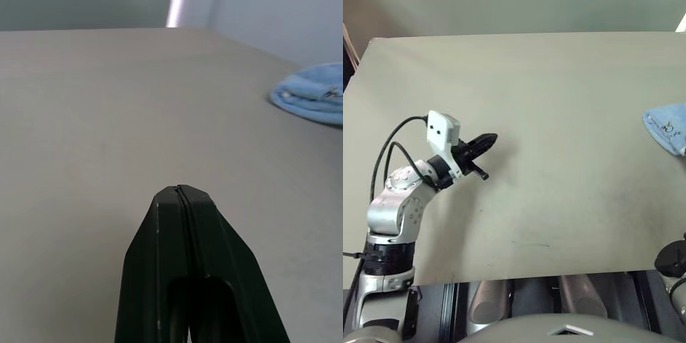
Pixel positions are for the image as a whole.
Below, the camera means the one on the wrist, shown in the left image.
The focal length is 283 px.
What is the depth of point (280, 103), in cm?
41.7
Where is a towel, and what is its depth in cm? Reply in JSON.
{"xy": [332, 92], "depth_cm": 36.6}
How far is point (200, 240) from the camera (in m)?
0.063
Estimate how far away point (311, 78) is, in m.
0.401
